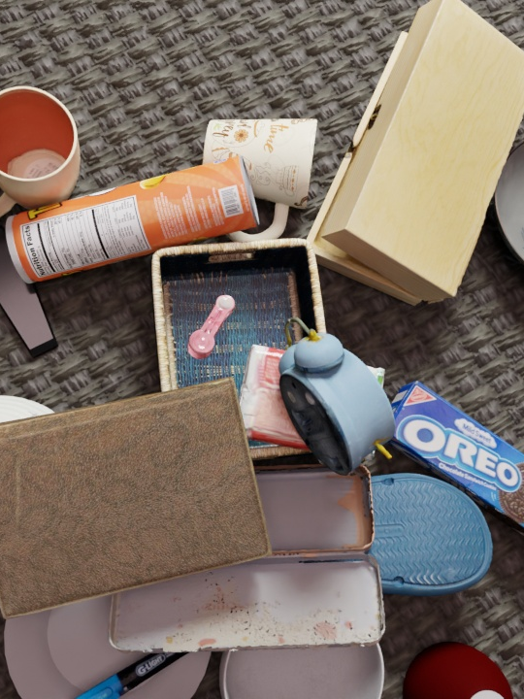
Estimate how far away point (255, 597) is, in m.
0.691
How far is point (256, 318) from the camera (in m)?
0.748
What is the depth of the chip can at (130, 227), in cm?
77.6
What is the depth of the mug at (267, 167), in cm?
82.3
